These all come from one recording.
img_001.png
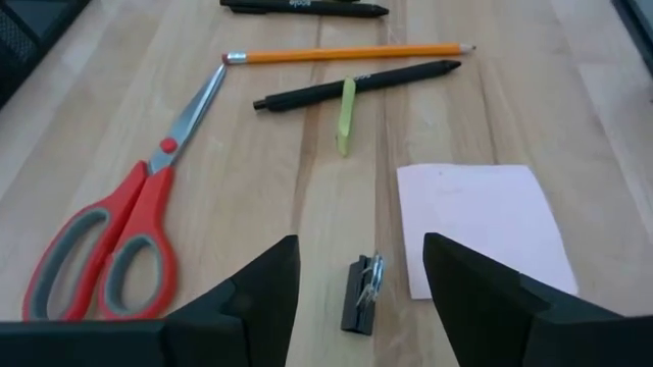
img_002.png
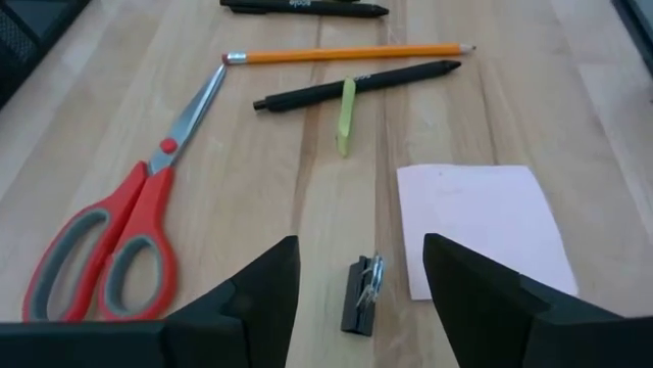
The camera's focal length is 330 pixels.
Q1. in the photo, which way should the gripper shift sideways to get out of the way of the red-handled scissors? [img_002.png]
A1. right

